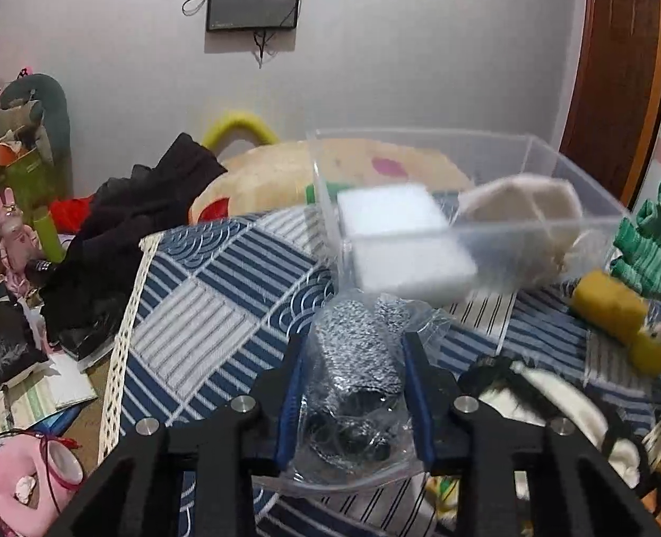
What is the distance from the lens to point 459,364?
18.7 centimetres

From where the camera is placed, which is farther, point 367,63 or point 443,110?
point 443,110

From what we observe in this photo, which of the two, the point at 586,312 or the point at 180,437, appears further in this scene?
the point at 586,312

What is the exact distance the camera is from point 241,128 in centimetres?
139.2

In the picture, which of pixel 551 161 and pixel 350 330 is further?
pixel 551 161

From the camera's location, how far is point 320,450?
0.317 ft

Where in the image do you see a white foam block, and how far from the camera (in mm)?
(398,236), 164 mm

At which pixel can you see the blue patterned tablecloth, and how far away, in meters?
(197,300), 0.222 meters

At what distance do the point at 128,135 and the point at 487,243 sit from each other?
1641mm

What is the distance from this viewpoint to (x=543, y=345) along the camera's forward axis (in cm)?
19.1

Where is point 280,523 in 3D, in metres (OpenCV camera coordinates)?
(-0.026, 0.122, 0.119)

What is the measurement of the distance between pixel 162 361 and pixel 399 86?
5.456 ft

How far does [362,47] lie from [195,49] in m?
0.78

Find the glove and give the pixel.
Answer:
[658,247]

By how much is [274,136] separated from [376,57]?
0.64 metres

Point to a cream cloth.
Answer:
(525, 205)

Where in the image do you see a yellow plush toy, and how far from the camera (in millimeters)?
(616, 311), 173 millimeters

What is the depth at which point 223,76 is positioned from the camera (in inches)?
48.57

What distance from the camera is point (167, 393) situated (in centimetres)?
16.8

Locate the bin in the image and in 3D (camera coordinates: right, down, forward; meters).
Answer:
[462, 215], at (0.090, -0.036, 0.208)

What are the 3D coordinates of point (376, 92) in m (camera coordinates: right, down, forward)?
(0.219, -0.876, 1.447)

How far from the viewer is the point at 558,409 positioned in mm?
118

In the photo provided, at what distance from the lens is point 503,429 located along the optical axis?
0.206 ft
